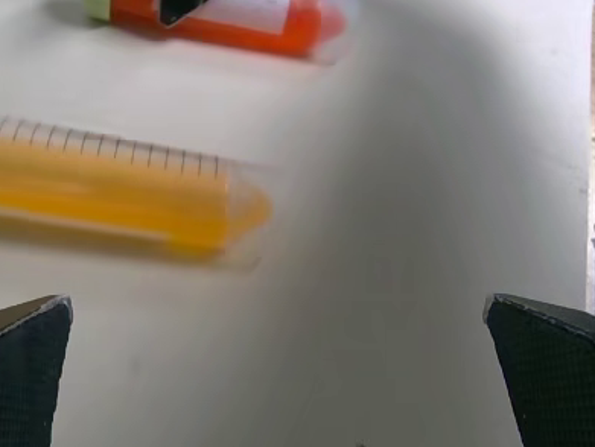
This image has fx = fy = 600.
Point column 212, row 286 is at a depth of 17.2 centimeters.
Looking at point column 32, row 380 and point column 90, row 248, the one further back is point column 90, row 248.
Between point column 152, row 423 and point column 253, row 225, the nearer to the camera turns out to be point column 152, row 423.
